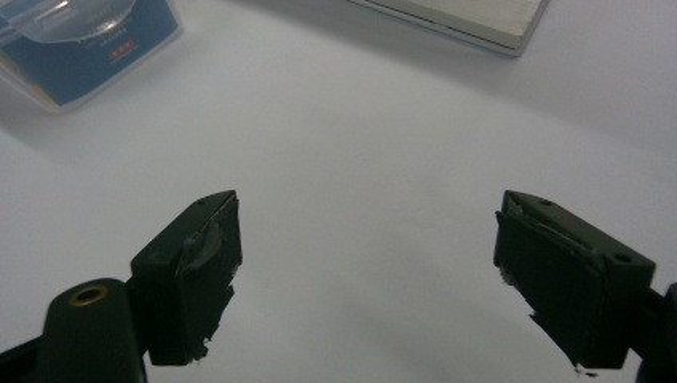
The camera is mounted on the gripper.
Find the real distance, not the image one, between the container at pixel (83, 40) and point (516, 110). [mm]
274 millimeters

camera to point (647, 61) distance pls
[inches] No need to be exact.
9 inches

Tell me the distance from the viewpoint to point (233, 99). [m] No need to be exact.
0.23 meters

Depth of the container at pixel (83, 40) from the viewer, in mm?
214 millimeters

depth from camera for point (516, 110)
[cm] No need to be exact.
22 centimeters

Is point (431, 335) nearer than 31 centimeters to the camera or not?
yes

